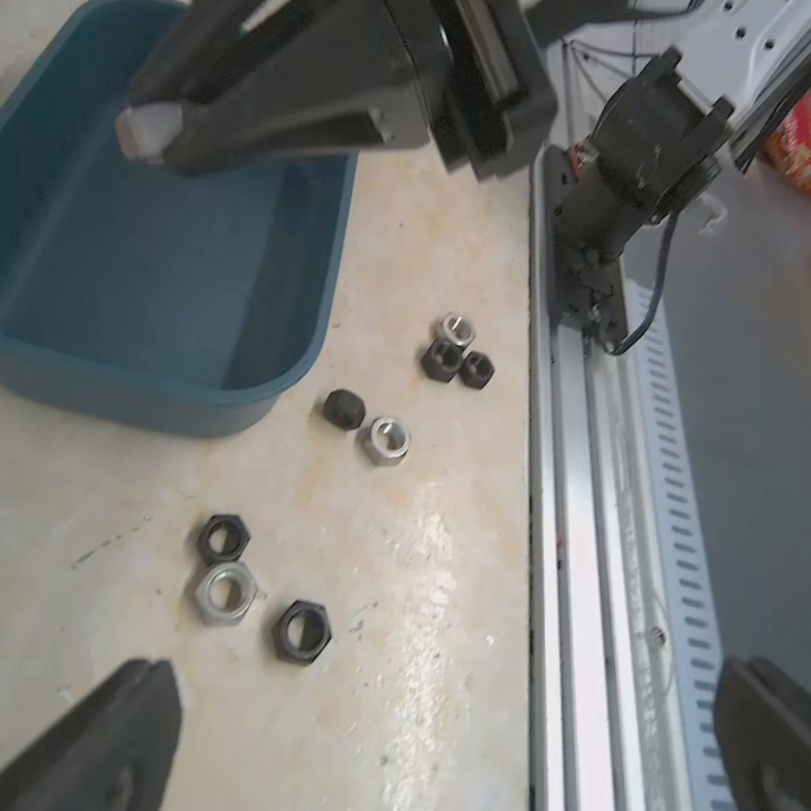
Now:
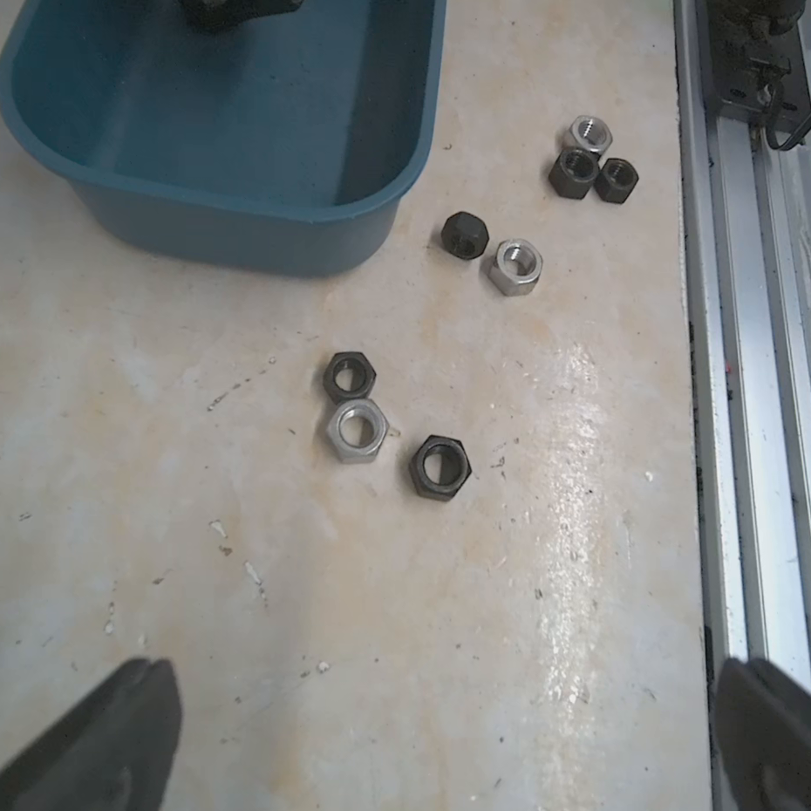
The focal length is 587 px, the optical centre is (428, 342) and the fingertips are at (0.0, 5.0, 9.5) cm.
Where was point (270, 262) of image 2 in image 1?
[158, 424]
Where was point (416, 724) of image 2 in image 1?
out of view
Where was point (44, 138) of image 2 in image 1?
out of view
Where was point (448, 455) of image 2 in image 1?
[311, 620]
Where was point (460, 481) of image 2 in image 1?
[320, 647]
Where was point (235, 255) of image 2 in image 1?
[124, 414]
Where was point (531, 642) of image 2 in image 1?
[373, 810]
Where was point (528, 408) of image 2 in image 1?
[388, 573]
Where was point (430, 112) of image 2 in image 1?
[325, 313]
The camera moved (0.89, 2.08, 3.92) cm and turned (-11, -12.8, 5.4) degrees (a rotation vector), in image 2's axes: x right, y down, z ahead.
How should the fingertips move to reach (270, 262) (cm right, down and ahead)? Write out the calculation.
In image 1: (158, 424)
Lens distortion: small, but non-square pixels can throw off triangulation
Estimated depth ≈ 25.5 cm
Right of the camera ≈ -6.9 cm
Down from the camera ≈ -3.3 cm
From the fingertips = (right, down, depth) - fingertips = (-6.9, -3.3, 25.5) - (0.0, 5.0, 9.5) = (-6.9, -8.3, 16.0) cm
Between the fingers? no
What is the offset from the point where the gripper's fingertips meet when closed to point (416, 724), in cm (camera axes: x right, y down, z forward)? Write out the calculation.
In image 1: out of view, so can't triangulate
Estimated depth ≈ 21.6 cm
Right of the camera ≈ -0.5 cm
Down from the camera ≈ 13.1 cm
From the fingertips = (right, down, depth) - fingertips = (-0.5, 13.1, 21.6) - (0.0, 5.0, 9.5) = (-0.5, 8.1, 12.1) cm
Between the fingers? no
